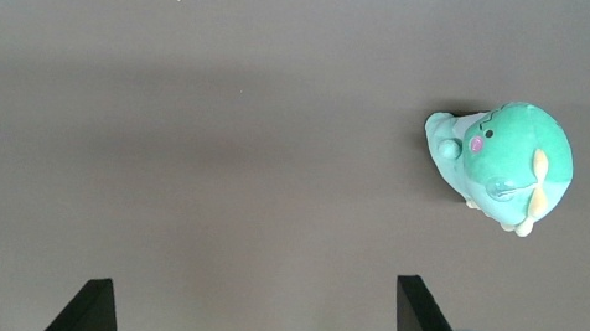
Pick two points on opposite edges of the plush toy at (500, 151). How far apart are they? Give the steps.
Real size ≈ 13.7 cm
Opposite edges: (464, 115), (555, 206)
Size in pixels = √((555 − 464)² + (206 − 115)²) = 129 px
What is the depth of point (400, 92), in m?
0.609
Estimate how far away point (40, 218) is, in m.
0.663
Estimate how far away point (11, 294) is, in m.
0.692
